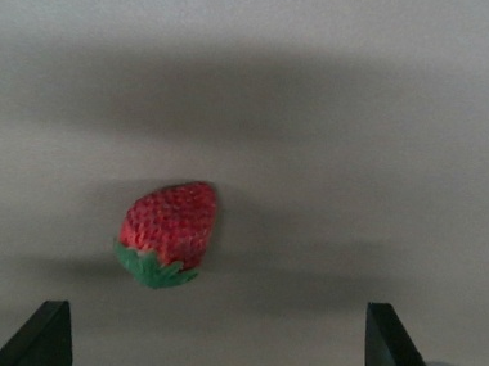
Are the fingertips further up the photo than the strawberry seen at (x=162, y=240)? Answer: no
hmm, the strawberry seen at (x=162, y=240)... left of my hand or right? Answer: left
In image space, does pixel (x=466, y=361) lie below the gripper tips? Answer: yes
